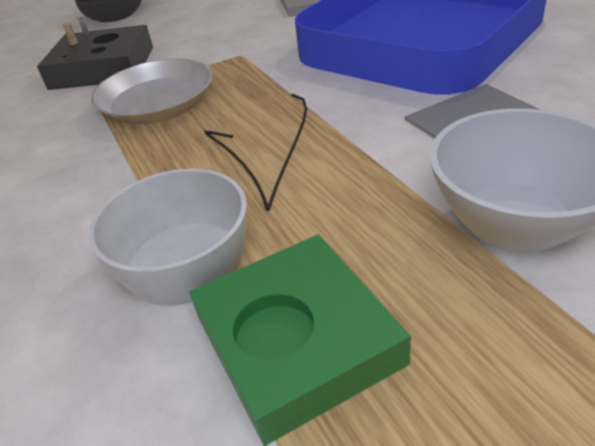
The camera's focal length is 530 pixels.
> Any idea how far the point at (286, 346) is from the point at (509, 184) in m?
approximately 0.24 m
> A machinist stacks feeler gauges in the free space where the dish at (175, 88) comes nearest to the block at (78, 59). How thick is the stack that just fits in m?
approximately 0.01 m
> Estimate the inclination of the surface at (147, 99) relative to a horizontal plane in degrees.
approximately 0 degrees
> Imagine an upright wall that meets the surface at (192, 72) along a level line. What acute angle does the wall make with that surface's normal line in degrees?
approximately 49 degrees
